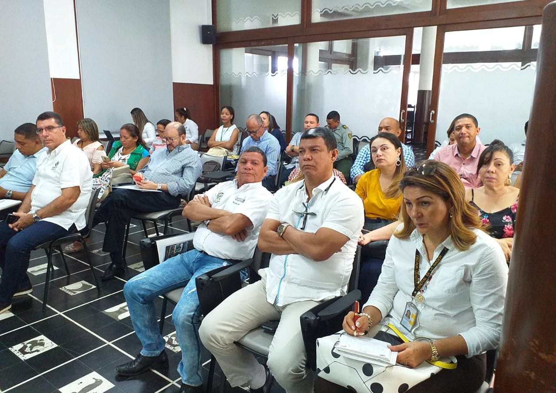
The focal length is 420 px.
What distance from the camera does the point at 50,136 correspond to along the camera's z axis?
3.13 meters

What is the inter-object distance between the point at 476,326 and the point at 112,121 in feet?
21.7

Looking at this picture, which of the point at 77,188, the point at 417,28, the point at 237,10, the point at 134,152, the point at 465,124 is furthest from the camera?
the point at 237,10

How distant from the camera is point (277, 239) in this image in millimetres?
1979

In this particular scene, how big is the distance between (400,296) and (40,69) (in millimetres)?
6287

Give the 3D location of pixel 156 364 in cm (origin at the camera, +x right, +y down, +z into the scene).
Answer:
(-68, 93, 232)

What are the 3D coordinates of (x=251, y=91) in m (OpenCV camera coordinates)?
(-0.48, -1.92, 7.64)

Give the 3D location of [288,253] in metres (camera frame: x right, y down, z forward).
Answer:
(0.05, 0.27, 1.95)

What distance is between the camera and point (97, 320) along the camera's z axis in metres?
2.85

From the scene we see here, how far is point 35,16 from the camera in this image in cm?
587

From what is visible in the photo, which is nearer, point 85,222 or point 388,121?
point 85,222

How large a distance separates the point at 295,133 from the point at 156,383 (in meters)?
4.98

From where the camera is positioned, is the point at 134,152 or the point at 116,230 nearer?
the point at 116,230

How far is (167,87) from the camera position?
7.52 metres

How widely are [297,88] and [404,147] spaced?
11.6 feet

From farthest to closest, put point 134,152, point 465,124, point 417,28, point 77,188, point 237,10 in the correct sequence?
point 237,10 → point 417,28 → point 134,152 → point 465,124 → point 77,188

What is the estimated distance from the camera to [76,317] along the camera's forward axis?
288cm

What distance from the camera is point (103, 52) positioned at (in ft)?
21.7

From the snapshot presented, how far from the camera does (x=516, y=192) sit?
7.88ft

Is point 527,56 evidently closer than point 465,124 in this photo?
No

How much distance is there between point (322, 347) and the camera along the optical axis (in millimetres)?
1409

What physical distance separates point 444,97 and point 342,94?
1558 millimetres

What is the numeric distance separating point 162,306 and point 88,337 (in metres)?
0.53
